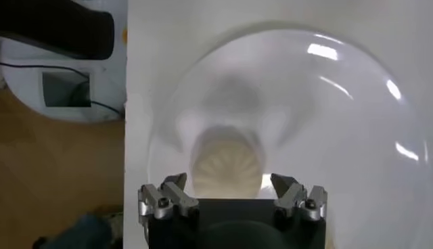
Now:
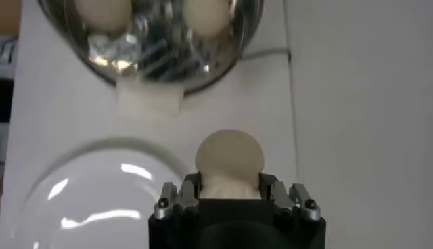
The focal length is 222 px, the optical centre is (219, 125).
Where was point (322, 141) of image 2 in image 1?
out of view
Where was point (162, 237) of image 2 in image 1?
on the gripper
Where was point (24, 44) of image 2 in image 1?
out of view
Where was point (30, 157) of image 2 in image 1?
[157, 55]
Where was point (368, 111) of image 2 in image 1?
out of view
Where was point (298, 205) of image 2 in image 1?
on the gripper
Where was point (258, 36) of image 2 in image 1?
out of view
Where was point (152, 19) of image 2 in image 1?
out of view
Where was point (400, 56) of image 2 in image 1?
out of view
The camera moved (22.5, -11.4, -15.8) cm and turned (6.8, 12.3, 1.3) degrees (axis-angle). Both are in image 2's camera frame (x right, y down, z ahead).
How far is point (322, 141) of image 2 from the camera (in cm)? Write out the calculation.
Same point in image 1: out of view, so can't triangulate
Estimated depth: about 44.3 cm
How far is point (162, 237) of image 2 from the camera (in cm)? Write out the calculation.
Same point in image 1: it moves with the camera, so can't triangulate
Estimated depth: about 12.9 cm
